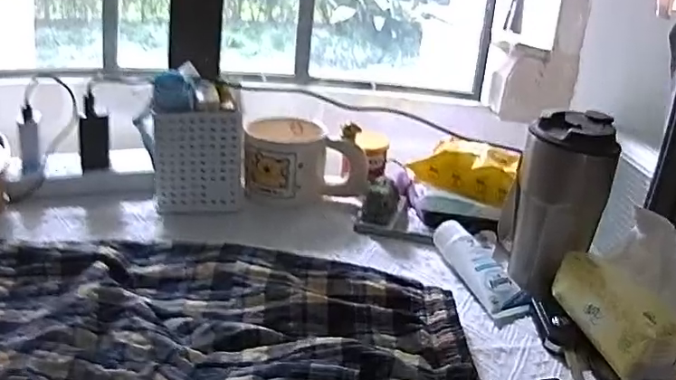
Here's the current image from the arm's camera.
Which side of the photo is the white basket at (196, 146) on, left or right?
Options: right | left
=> left
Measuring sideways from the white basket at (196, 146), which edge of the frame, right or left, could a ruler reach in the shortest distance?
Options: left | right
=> left
